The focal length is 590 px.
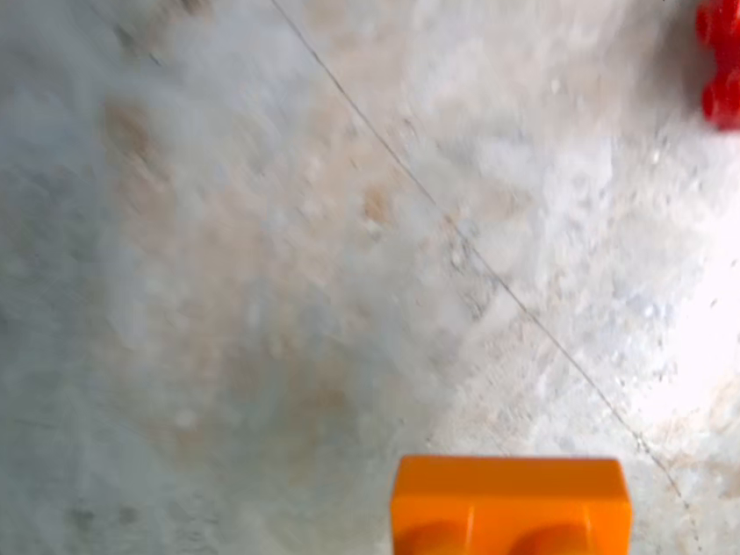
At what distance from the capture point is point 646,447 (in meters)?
0.151

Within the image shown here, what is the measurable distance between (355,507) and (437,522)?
0.331 feet

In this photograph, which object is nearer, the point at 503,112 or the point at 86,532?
the point at 503,112

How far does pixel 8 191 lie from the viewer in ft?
0.566

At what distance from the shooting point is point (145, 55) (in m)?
0.159

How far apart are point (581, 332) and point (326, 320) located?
68mm

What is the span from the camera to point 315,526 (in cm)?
17.5

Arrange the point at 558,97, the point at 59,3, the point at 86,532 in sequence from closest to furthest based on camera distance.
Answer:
the point at 558,97 → the point at 59,3 → the point at 86,532

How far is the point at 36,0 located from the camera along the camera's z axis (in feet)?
0.530

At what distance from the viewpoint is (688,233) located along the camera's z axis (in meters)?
0.138

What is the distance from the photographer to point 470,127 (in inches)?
5.72

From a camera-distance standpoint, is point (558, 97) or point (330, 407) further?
point (330, 407)

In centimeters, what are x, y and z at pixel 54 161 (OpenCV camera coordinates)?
(-7.4, -2.6, 16.8)

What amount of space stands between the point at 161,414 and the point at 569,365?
0.112 meters

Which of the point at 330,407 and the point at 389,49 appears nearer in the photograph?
the point at 389,49

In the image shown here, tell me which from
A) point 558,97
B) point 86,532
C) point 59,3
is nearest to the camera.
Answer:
point 558,97

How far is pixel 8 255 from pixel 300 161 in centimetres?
7.9

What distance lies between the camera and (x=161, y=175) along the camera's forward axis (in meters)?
0.163

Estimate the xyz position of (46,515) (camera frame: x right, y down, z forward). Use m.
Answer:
(-0.088, 0.064, 0.191)

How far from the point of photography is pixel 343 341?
16.3 cm

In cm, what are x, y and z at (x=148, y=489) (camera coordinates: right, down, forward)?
(-5.9, 5.7, 18.3)

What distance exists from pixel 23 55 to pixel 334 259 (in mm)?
84

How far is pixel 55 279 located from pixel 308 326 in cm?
6.5
